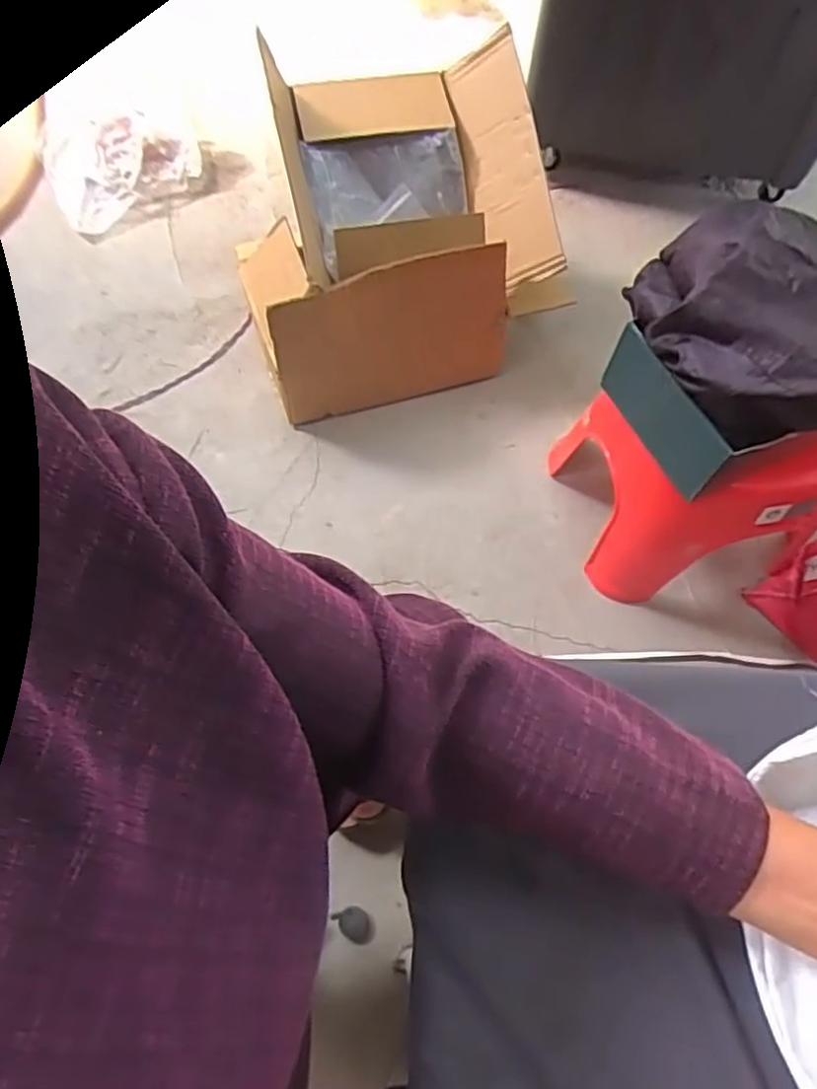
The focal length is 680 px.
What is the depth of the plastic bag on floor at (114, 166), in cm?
140.7
